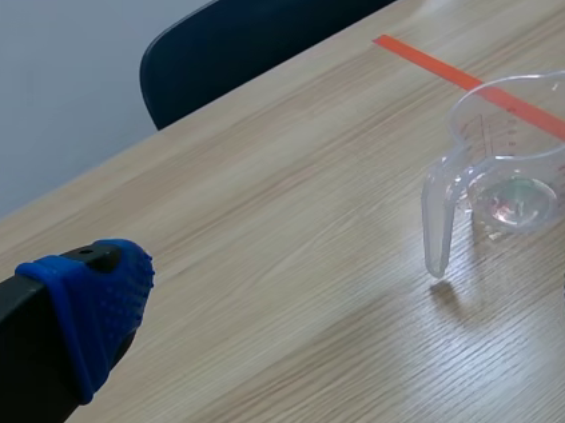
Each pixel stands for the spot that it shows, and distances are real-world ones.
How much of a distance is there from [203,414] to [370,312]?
0.449 feet

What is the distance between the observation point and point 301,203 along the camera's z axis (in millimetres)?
484

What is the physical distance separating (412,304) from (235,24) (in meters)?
0.483

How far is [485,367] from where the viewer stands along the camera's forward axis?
0.316m

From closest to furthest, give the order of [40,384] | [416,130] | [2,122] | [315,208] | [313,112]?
[40,384], [315,208], [416,130], [313,112], [2,122]

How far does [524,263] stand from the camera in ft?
1.178

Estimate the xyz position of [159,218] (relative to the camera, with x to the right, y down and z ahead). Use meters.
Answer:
(-0.122, 0.007, 0.537)

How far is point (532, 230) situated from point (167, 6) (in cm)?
111.8

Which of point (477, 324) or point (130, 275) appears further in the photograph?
point (477, 324)

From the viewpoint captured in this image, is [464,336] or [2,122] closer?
[464,336]

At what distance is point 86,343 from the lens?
93 mm

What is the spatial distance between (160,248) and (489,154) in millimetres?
305

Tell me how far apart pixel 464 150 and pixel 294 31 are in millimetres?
442

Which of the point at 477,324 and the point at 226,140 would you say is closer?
the point at 477,324

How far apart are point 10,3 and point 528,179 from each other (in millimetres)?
813

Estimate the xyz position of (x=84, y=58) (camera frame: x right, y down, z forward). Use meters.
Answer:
(-0.350, -0.273, 0.972)

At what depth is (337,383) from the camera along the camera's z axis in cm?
34.2

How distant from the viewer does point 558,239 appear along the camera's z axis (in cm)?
36.4

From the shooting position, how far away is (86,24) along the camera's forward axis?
98.9 centimetres

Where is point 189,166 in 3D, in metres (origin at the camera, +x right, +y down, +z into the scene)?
(-0.101, -0.049, 0.588)

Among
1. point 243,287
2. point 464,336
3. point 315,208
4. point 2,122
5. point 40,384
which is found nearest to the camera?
point 40,384

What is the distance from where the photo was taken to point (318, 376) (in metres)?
0.350

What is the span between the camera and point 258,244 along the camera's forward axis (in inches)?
18.22
